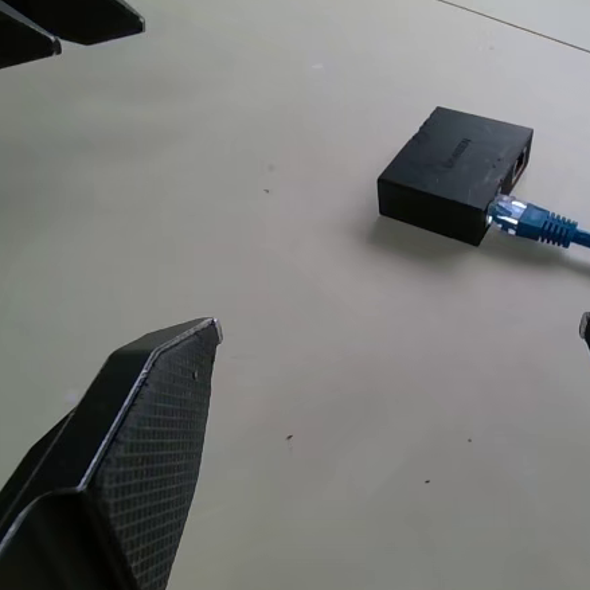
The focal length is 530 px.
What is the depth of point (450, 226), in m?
0.203
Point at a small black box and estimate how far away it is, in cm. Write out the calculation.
Location: (465, 159)
Edges: (398, 153), (509, 189)
Span in pixels = √((509 − 398)² + (189 − 153)²) = 117 px
Actual span ≈ 4.6 cm
Distance = focal length × actual span / span in pixels = 530 × 4.6 / 117 = 20.8 cm
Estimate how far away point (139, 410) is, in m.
0.067
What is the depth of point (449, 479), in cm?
13.9
